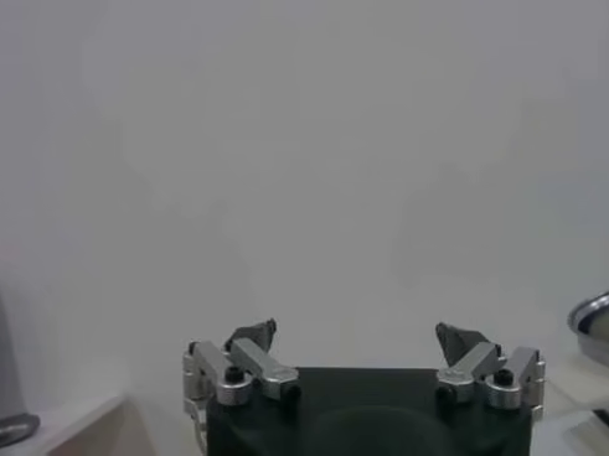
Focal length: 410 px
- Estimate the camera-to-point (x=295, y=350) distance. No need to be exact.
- 645 mm, roughly.
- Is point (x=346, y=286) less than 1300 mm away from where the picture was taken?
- Yes
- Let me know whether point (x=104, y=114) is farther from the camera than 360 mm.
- Yes
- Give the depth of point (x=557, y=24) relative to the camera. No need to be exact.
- The depth is 612 mm.
